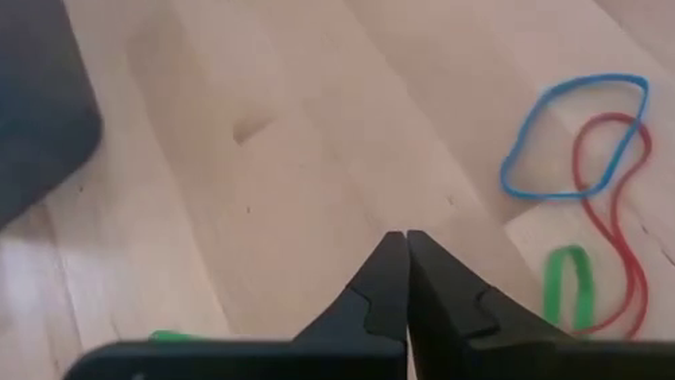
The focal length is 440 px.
What's the range from the camera to point (371, 309)?
A. 11.4 centimeters
B. 6.8 centimeters
C. 4.0 centimeters
B
How much distance lies between point (371, 309) and point (104, 264), point to point?
A. 47.6 centimeters
B. 24.7 centimeters
B
How far is point (492, 355) from where the picture was taken?
A. 9.2 centimeters
B. 3.4 centimeters
C. 2.0 centimeters
D. 5.6 centimeters
D
How far is point (208, 14) located from point (307, 23)?
A. 7.6 centimeters
B. 14.8 centimeters
A
In this photo, does point (356, 307) lie less than 4.3 centimeters from the point the shot was taken from?
A. Yes
B. No
B
Calculate the distance from point (356, 307) to point (492, 355). Answer in centimeters.
2.2 centimeters.
